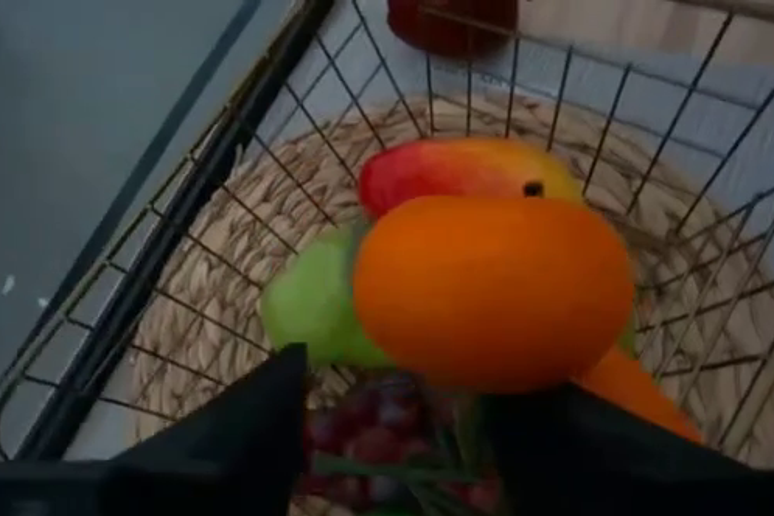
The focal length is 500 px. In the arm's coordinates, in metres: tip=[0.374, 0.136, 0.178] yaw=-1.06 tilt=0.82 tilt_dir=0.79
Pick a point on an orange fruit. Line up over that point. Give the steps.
Orange fruit: at (493, 288)
Where the gripper would land: (402, 372)
Offset right in the picture ≈ 0.020 m
Offset up in the picture ≈ -0.002 m
Picture right, in the arm's axes = (cos(yaw), sin(yaw)) = (cos(-1.06), sin(-1.06)) = (0.489, -0.872)
Picture up, in the arm's axes = (-sin(yaw), cos(yaw)) = (0.872, 0.489)
Move = offset right · picture right + offset up · picture up = 0.020 · (0.489, -0.872) + (-0.002) · (0.872, 0.489) = (0.008, -0.018) m
Goal = tip + move = (0.374, 0.136) + (0.008, -0.018) = (0.382, 0.118) m
Length of the move = √(0.008² + (-0.018)²) = 0.01970 m
Lined up before the move (within 0.02 m)? 0.01970 < 0.02, so yes
